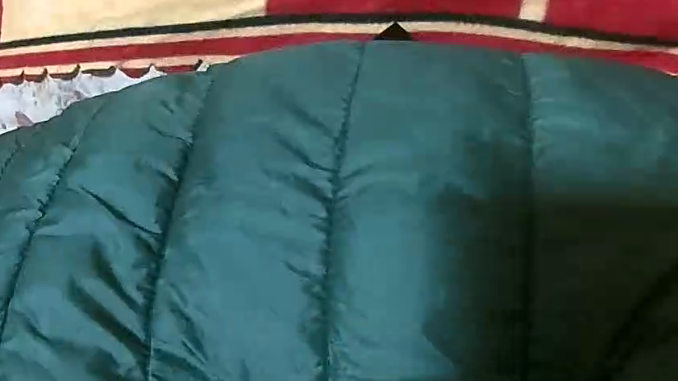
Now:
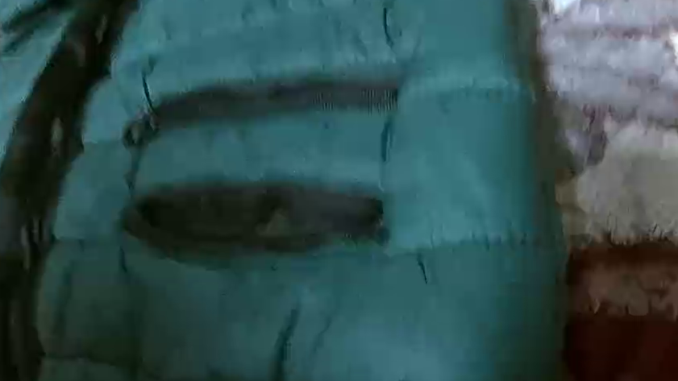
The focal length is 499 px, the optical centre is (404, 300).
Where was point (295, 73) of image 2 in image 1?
out of view
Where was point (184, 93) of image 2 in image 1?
out of view
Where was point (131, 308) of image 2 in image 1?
out of view
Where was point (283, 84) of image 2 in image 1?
out of view
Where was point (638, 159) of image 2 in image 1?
out of view
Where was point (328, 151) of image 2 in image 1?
out of view
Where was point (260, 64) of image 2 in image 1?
out of view
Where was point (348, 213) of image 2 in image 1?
out of view
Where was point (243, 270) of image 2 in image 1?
out of view
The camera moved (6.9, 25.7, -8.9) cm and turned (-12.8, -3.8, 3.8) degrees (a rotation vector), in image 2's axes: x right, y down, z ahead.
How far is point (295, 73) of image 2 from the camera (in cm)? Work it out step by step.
Same point in image 1: out of view, so can't triangulate
Depth ≈ 15.9 cm
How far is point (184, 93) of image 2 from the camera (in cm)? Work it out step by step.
Same point in image 1: out of view, so can't triangulate
Depth ≈ 17.5 cm
